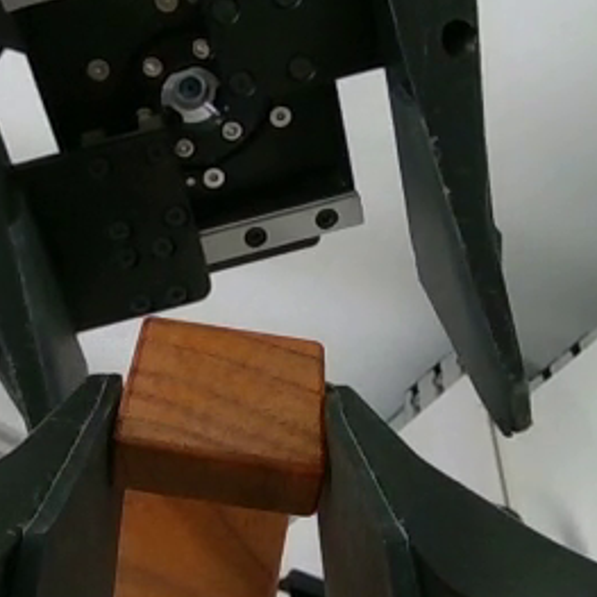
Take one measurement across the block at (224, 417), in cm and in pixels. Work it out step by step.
Actual size ≈ 2.7 cm
Opposite edges: (212, 500), (238, 332)
Size in the image = √((238 − 212)² + (500 − 332)²) = 170 px
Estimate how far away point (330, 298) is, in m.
0.76
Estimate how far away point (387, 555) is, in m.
0.08
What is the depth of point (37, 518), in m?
0.09
